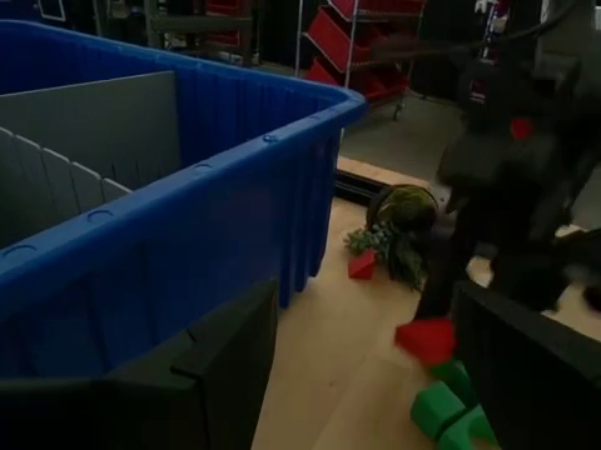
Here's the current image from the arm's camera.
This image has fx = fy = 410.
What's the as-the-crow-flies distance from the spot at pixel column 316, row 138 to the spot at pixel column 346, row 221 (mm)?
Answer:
344
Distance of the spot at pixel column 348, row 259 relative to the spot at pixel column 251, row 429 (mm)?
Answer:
472
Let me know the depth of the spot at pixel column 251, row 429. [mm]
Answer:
85
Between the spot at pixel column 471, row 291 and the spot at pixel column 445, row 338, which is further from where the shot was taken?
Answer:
spot at pixel column 445, row 338
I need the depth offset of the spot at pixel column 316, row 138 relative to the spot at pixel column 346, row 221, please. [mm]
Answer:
-333
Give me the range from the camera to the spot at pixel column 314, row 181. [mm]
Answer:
360
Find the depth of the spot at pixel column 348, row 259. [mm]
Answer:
551
